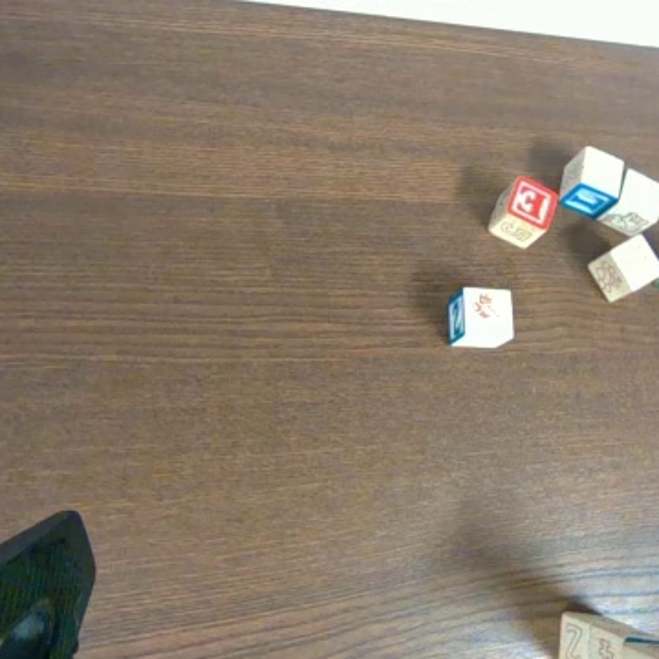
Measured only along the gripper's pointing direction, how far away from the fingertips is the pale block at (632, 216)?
33.2 centimeters ahead.
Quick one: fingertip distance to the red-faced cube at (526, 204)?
32.2 centimeters away.
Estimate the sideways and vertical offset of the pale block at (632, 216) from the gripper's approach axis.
Move the gripper 16.9 centimeters to the right and 3.7 centimeters down.
